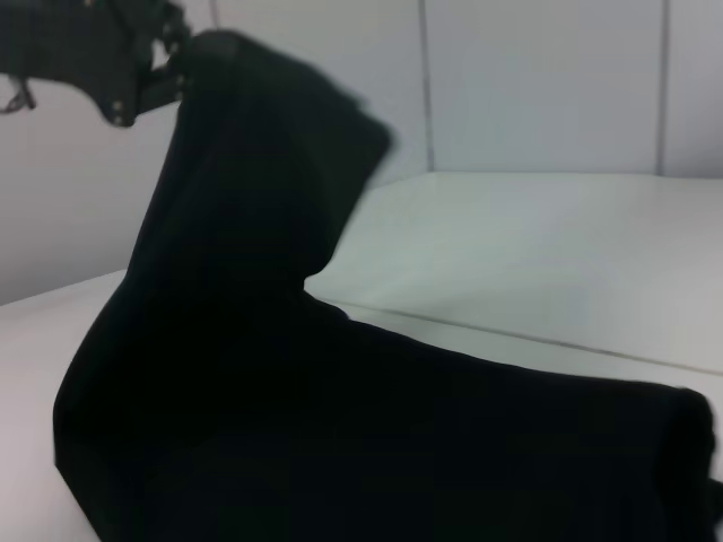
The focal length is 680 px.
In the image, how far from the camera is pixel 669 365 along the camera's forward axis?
0.416 metres

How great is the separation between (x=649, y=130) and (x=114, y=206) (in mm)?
721

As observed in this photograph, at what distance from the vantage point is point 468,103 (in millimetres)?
1134

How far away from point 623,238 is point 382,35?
0.571m

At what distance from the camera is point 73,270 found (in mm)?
833

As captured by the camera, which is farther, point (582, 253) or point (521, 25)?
point (521, 25)

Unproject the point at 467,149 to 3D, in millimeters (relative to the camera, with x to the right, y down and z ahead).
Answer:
(168, -210, 1166)

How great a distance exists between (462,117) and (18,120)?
0.675 m

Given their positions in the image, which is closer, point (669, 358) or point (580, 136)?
point (669, 358)

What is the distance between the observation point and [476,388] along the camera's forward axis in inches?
15.70

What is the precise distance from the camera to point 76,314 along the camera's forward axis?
67.4 centimetres

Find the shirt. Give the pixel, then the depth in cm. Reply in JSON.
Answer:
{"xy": [339, 429], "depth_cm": 38.0}

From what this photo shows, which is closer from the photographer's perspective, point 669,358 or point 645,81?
point 669,358

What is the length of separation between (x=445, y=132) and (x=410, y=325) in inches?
28.09

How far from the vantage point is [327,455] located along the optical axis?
359 mm

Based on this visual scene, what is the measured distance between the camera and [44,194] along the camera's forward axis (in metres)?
0.794

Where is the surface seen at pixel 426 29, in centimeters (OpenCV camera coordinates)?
(9.6, -40.3, 114.0)

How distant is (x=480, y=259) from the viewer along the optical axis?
0.691m
